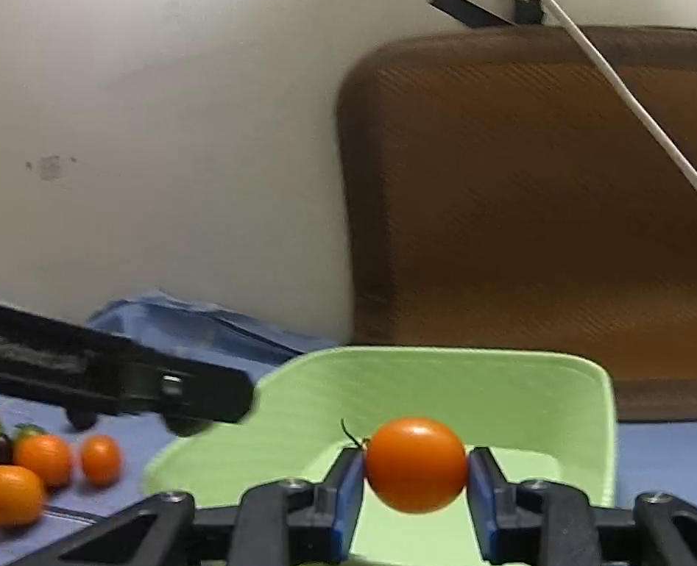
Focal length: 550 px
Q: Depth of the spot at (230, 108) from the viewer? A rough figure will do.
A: roughly 49 cm
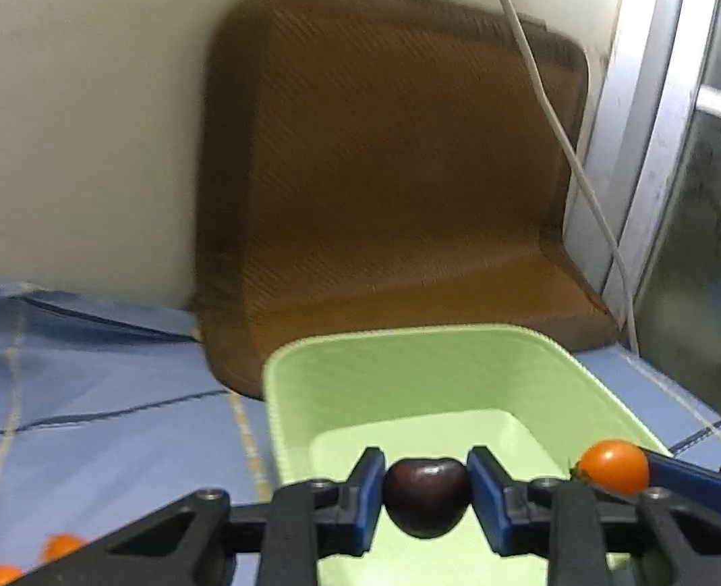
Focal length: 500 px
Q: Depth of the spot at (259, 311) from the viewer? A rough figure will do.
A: roughly 41 cm
